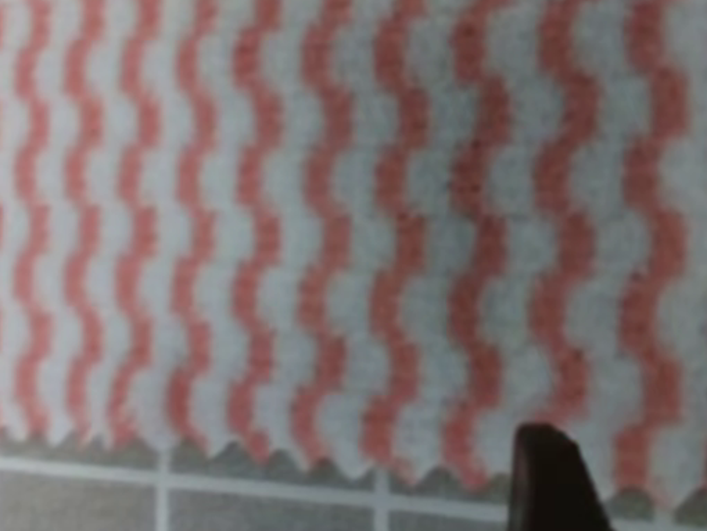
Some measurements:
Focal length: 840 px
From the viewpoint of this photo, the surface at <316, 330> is 157 millimeters away.
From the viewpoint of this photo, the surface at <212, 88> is 169 millimeters away.
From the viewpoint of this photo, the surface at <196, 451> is 166 millimeters away.
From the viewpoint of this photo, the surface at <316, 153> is 159 millimeters away.
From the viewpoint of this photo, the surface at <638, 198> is 136 millimeters away.
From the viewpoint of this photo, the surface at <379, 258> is 152 millimeters away.
